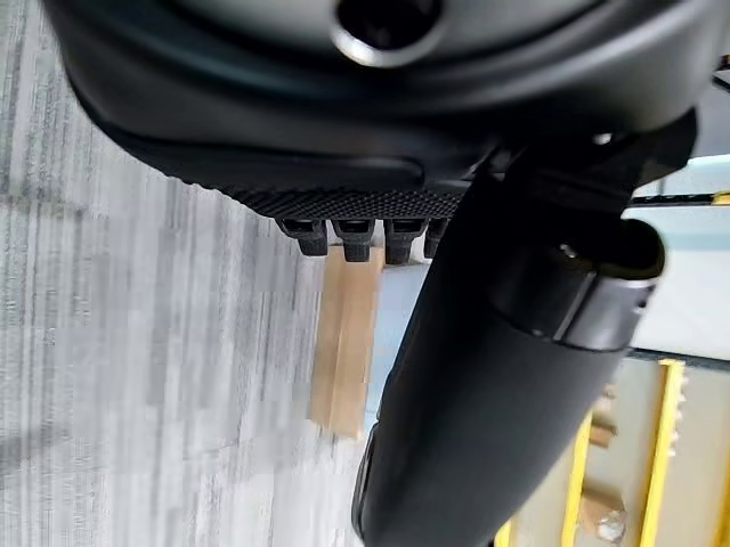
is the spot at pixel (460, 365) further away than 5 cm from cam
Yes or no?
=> yes
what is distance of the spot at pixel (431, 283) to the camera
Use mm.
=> 72 mm
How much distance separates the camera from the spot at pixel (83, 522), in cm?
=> 58.2 cm
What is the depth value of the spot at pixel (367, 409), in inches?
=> 35.3 in
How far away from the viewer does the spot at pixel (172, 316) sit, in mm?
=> 665 mm
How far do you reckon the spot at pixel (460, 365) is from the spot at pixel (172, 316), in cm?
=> 73.0 cm
